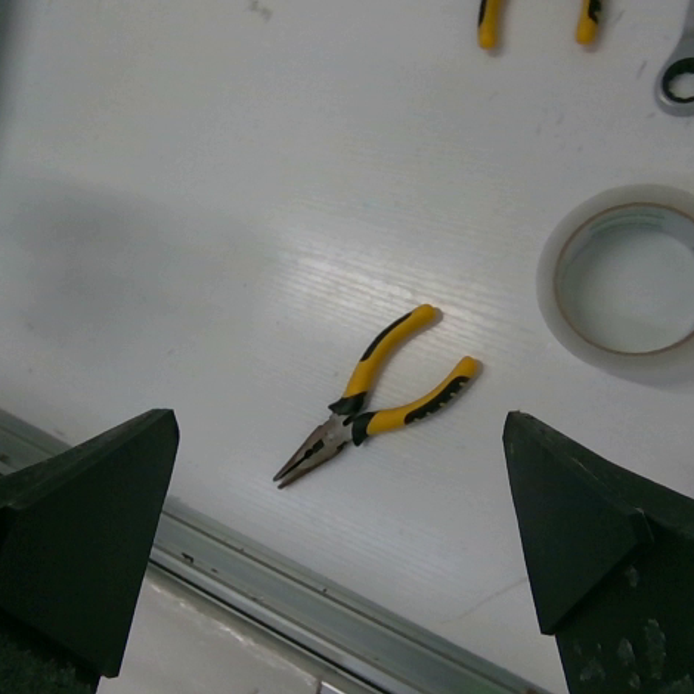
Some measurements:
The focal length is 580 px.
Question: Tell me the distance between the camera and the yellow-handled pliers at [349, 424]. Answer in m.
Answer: 0.388 m

